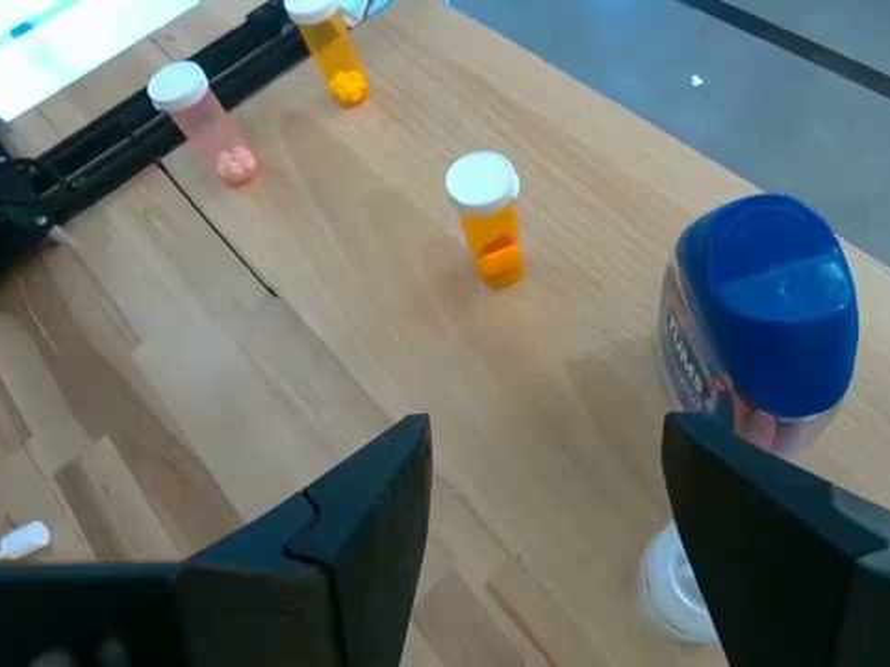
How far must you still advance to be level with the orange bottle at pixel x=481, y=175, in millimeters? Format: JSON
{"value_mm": 134}
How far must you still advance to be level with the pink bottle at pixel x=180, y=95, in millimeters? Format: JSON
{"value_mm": 198}
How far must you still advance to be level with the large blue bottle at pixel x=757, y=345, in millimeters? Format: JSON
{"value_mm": 51}
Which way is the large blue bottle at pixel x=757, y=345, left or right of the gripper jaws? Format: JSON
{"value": "right"}
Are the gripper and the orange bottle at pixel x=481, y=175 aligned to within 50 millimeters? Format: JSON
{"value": true}
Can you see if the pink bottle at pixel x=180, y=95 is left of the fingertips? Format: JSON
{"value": true}
